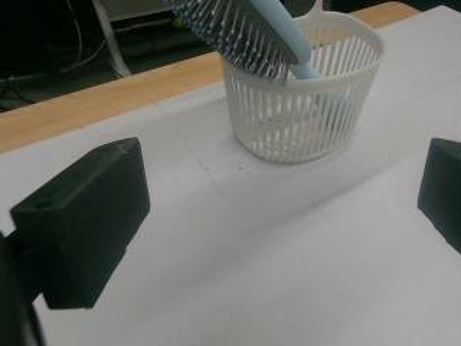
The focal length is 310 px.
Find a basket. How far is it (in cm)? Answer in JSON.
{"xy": [294, 118], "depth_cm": 24.4}
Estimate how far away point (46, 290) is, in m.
0.064
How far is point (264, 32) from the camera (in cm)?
18.5
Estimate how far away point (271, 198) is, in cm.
26.6
